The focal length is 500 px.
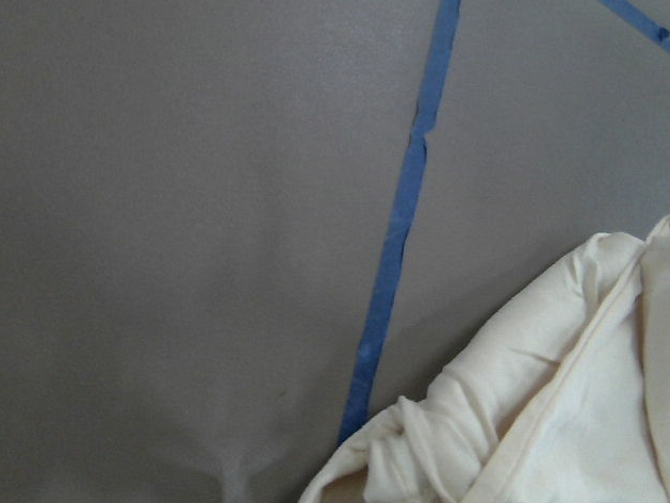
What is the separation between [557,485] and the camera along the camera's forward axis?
0.183 m

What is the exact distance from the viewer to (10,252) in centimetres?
13.0

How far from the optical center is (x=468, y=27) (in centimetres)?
20.0

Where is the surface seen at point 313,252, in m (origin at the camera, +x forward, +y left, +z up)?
(0.168, 0.007, 0.000)

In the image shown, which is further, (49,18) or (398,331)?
(398,331)

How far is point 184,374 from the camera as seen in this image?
5.88 inches

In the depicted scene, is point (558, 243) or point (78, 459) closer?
point (78, 459)

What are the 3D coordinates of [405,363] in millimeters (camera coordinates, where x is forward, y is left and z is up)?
(183, -26, -41)

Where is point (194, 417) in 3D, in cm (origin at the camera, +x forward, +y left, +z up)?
(15.0, 4.3, -5.0)

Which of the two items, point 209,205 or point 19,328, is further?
point 209,205

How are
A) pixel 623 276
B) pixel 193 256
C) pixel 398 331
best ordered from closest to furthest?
pixel 193 256 → pixel 398 331 → pixel 623 276

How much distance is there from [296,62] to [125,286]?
0.091 m

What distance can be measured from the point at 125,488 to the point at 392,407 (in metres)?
0.085

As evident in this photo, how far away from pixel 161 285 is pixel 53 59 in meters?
0.069

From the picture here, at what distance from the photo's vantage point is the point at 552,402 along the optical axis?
16.9cm

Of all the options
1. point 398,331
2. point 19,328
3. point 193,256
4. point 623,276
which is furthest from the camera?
point 623,276

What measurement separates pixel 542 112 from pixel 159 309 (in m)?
0.177

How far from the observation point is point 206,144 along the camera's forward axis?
154 mm

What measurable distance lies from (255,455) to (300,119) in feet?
0.364

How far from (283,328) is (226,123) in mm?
69

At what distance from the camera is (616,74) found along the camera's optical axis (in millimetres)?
239

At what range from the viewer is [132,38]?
0.145m

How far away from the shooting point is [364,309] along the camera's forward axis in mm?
176
